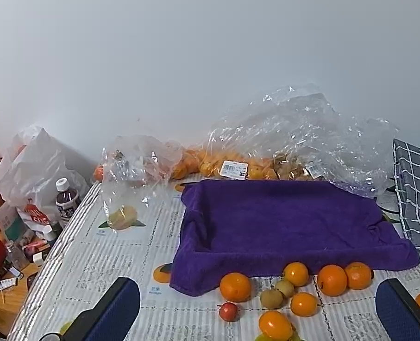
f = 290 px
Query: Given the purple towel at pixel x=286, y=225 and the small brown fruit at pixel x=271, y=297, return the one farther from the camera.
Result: purple towel
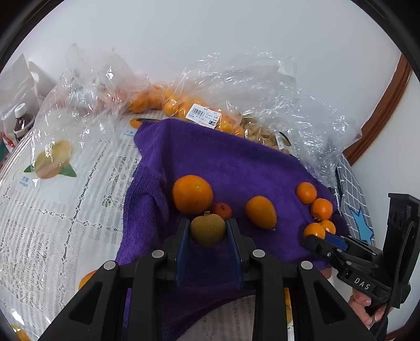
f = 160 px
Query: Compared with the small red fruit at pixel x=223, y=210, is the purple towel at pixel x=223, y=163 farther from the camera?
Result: yes
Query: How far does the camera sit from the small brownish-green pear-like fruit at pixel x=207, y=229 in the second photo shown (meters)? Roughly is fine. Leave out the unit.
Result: 0.11
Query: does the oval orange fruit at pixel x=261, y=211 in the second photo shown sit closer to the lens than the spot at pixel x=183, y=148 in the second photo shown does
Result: yes
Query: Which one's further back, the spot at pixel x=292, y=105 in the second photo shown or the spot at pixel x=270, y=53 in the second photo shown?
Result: spot at pixel x=292, y=105 in the second photo shown
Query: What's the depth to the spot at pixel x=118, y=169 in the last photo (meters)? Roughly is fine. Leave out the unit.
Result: 0.17
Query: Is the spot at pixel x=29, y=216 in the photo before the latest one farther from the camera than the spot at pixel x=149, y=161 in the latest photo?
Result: yes
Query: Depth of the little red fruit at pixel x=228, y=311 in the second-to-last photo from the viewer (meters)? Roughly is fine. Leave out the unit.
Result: 0.31
